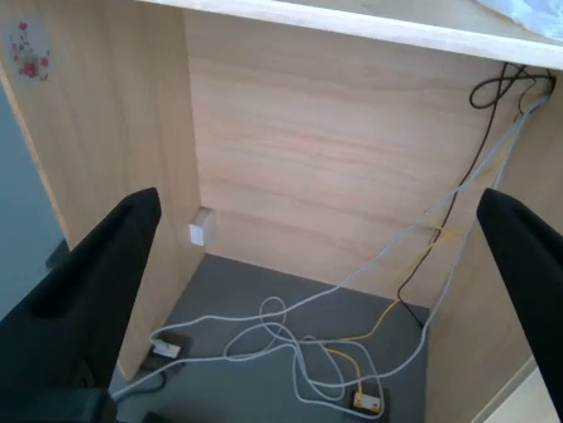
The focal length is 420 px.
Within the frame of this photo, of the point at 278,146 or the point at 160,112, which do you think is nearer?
the point at 160,112

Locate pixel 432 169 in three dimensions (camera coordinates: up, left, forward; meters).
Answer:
(0.103, -0.370, 1.018)

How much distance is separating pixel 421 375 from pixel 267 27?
99.9 centimetres

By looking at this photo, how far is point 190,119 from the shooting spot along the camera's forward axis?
109.5 centimetres

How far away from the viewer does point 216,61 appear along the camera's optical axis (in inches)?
39.29

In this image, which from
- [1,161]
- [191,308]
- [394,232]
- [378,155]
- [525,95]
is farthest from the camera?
[1,161]

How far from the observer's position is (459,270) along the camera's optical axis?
1.096 meters

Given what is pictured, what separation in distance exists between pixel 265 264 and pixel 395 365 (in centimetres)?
52.0

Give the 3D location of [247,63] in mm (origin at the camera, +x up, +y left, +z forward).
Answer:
(343, 79, 983)

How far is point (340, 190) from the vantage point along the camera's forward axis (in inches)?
44.64

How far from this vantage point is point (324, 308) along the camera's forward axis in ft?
4.274

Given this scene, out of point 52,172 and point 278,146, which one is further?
point 278,146

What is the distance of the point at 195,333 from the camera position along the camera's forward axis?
124.4 cm

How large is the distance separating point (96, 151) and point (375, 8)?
579 millimetres

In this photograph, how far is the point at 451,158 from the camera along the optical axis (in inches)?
38.87

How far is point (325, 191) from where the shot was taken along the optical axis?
1.152 metres

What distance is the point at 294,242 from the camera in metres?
1.308

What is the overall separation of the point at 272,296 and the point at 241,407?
345mm

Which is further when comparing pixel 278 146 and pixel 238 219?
pixel 238 219

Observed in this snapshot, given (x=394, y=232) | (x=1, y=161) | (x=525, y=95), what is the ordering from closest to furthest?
(x=525, y=95) < (x=394, y=232) < (x=1, y=161)

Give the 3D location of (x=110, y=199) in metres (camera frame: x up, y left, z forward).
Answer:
(0.023, 0.335, 0.832)

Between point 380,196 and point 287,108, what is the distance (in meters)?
0.338

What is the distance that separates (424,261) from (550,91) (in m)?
0.557
